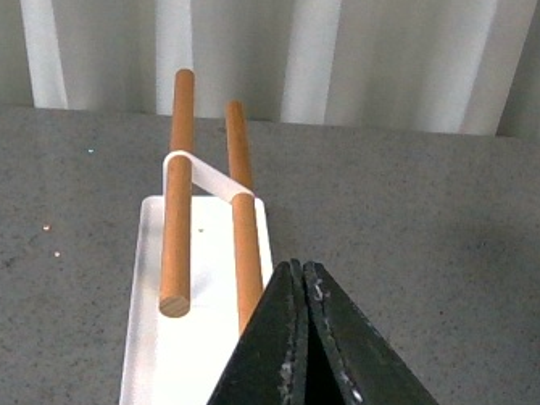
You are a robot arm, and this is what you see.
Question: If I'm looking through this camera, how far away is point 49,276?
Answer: 49.2 cm

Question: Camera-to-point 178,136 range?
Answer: 40.9 cm

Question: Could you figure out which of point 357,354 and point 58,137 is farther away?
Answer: point 58,137

